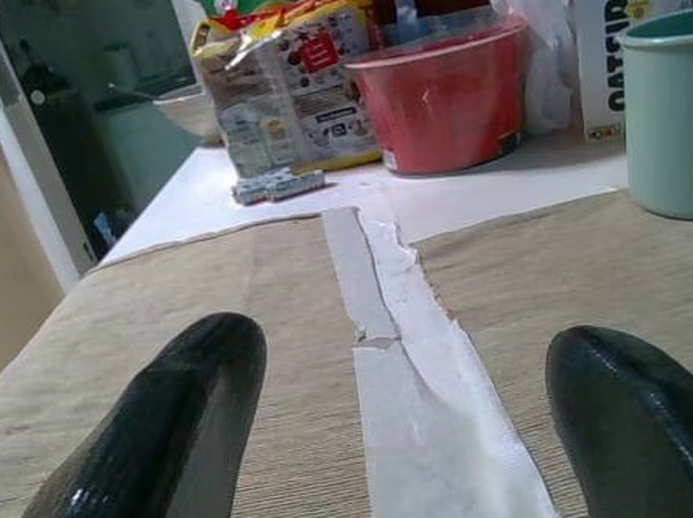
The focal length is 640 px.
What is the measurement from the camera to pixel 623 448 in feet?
0.254

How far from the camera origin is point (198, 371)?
79mm

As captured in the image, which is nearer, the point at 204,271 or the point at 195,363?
the point at 195,363

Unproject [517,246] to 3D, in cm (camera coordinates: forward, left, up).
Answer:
(29.0, -8.0, 0.5)

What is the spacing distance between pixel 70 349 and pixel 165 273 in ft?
0.276

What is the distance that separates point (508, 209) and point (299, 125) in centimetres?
21.7

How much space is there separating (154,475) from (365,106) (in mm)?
442

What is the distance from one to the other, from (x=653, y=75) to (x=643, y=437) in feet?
0.749

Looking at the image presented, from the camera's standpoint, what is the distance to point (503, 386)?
19.5 cm

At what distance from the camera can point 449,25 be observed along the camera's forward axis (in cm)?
48.7

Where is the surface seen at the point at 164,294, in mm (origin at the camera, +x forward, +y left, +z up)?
(342, 99, -20)

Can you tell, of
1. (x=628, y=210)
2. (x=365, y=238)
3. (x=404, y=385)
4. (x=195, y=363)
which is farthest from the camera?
(x=365, y=238)

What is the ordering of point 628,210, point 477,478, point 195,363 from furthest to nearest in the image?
point 628,210
point 477,478
point 195,363

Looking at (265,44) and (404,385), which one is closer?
(404,385)

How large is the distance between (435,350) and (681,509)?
0.163 meters

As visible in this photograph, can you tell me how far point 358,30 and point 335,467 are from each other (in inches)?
14.73

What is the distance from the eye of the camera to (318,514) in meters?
0.162

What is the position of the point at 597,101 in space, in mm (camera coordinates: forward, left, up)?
(394, -158, 99)

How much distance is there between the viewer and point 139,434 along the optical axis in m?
0.065

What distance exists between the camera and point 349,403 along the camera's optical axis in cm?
20.7

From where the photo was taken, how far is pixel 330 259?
0.334m

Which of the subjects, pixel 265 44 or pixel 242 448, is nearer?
pixel 242 448

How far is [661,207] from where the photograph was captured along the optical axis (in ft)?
0.917
